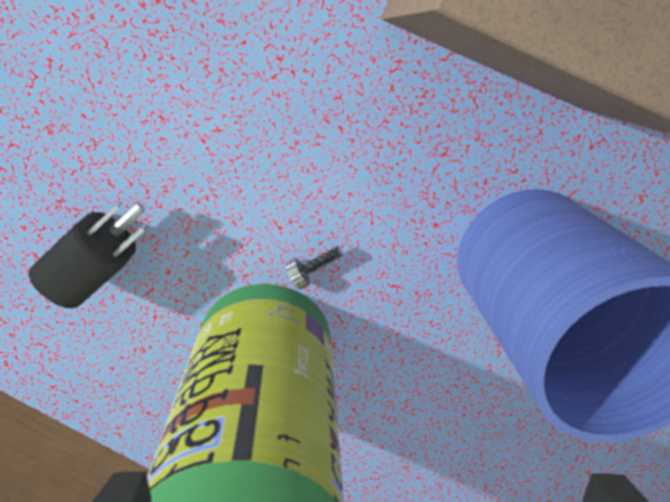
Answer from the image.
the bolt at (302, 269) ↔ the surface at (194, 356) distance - 60 millimeters
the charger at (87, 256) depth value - 186 millimeters
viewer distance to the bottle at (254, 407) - 156 millimeters
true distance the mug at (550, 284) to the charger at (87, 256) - 170 millimeters
